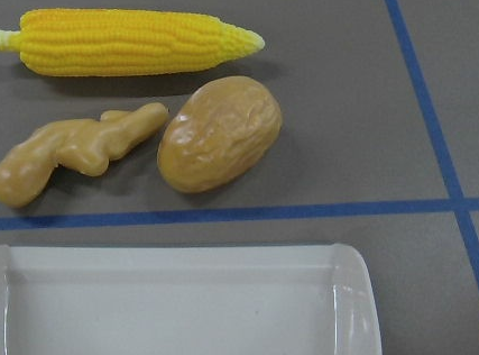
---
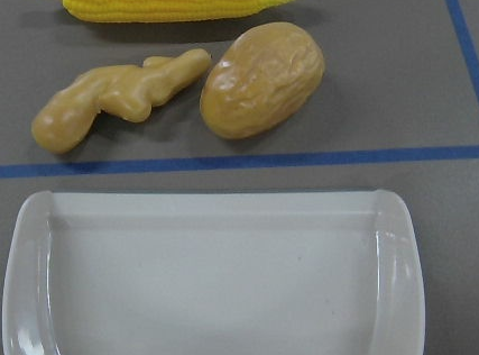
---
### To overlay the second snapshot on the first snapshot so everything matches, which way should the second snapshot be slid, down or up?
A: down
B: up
A

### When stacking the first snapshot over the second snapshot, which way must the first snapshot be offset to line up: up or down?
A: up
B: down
A

